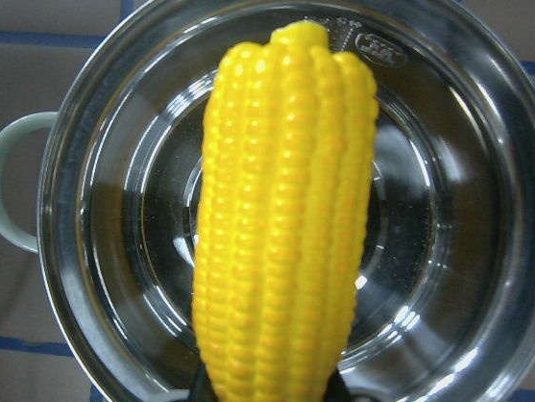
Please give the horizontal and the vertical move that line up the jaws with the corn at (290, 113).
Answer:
0.5 cm to the right, then 8.7 cm up
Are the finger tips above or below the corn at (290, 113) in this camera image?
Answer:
below
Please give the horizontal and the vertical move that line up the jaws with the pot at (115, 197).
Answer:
7.6 cm to the left, then 5.5 cm up
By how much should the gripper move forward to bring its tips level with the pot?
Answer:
about 9.4 cm
